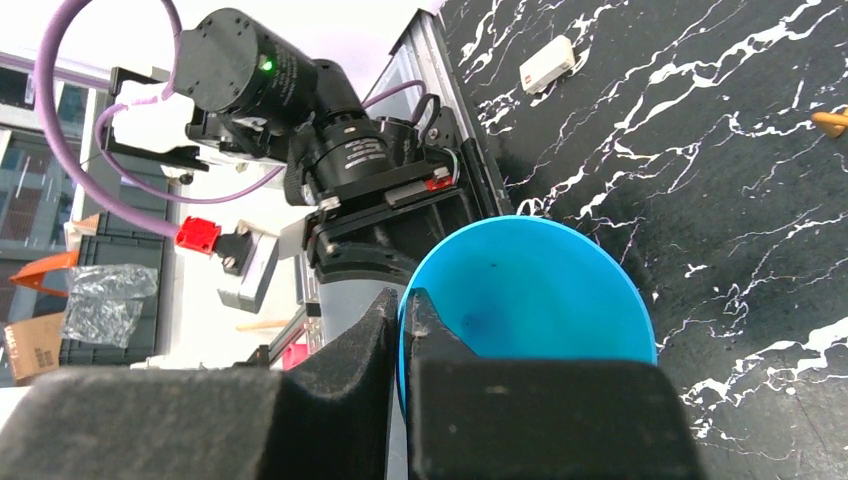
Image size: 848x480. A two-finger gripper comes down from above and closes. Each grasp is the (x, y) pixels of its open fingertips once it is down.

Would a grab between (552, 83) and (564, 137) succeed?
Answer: No

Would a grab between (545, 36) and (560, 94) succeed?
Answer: Yes

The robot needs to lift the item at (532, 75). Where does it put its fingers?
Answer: [[542, 42], [558, 94]]

